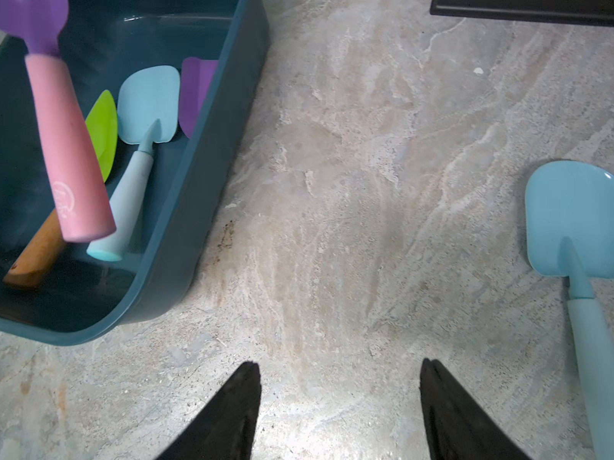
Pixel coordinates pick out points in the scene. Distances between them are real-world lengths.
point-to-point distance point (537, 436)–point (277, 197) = 10.1 in
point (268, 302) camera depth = 8.8 in
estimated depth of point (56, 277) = 10.7 in
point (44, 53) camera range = 6.5 in
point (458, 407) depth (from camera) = 2.6 in
